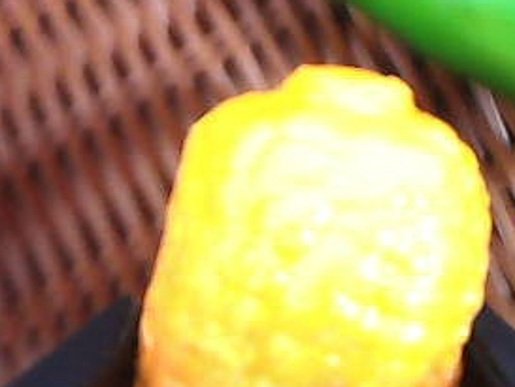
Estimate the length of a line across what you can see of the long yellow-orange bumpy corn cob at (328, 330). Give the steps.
Physical size ≈ 3.6 cm
Edge pixels: (145, 301), (461, 351)
Apparent size = √((461 − 145)² + (351 − 301)²) = 320 px
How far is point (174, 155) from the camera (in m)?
0.148
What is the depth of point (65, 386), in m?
0.094
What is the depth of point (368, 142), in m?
0.091
